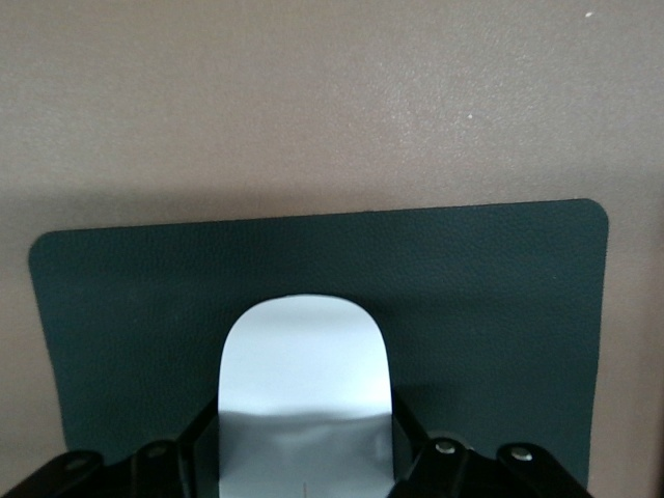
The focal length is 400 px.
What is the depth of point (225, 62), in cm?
12.7
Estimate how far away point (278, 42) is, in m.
0.13
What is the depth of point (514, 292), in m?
0.15
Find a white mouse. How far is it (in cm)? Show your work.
Position in the image: (305, 399)
Edges: (218, 396), (391, 396)
Span in the image = 391 - 218 = 173 px
True span: about 5.9 cm
Depth = focal length * true span / span in the image = 400 * 5.9 / 173 = 13.6 cm
